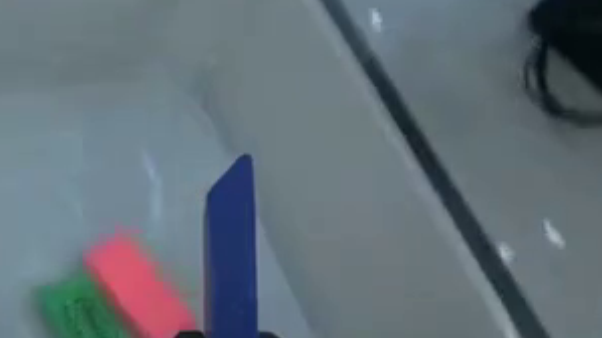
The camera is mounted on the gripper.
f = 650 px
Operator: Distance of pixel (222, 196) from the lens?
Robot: About 11 centimetres
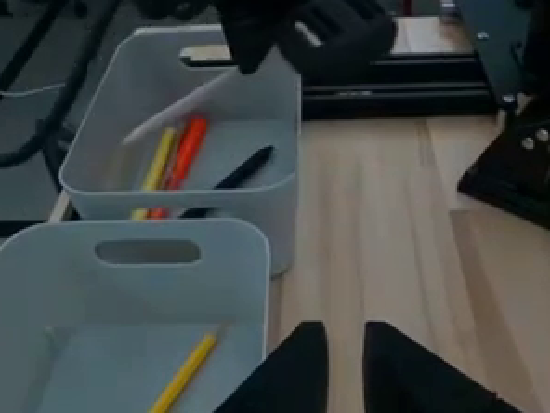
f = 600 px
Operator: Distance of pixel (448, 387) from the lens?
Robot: About 8 centimetres
